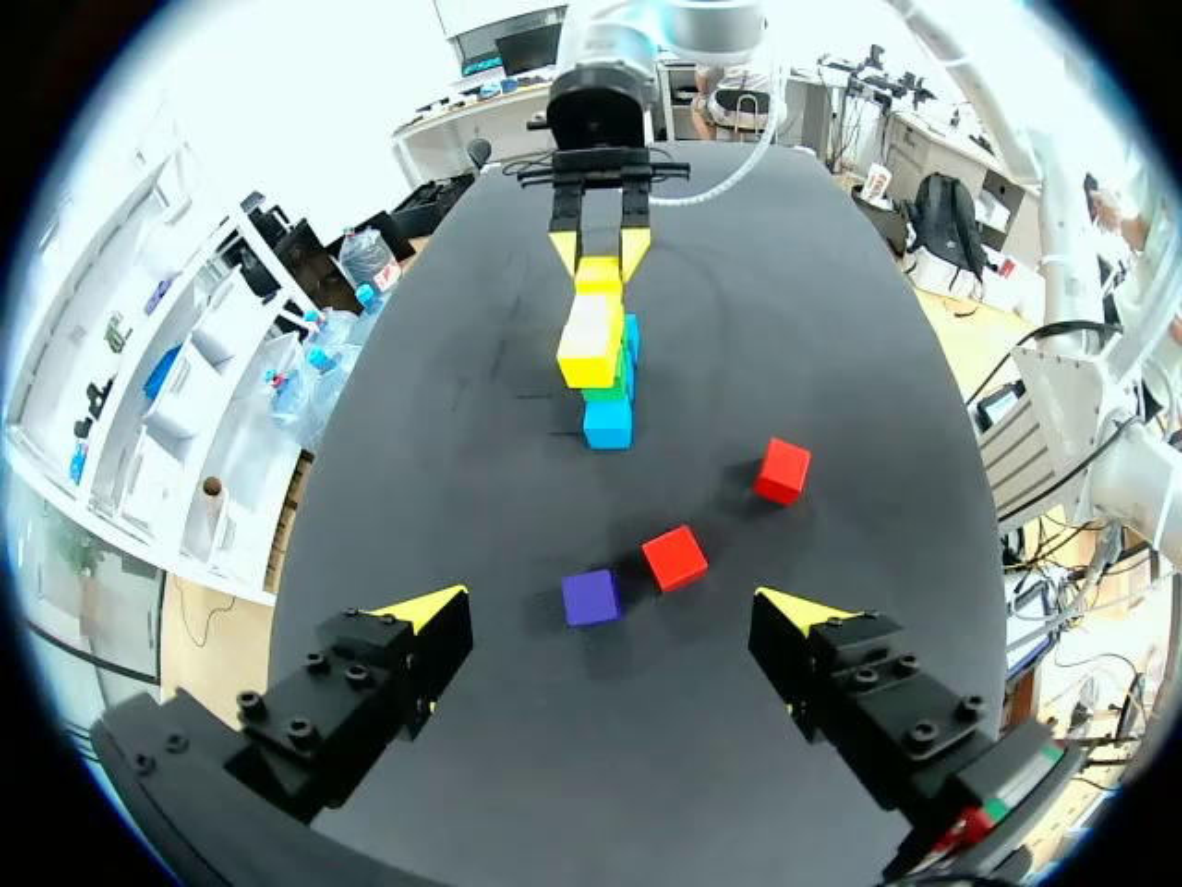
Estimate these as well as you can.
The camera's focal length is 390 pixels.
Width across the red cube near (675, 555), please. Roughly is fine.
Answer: 0.03 m
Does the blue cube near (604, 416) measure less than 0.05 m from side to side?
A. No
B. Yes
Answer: B
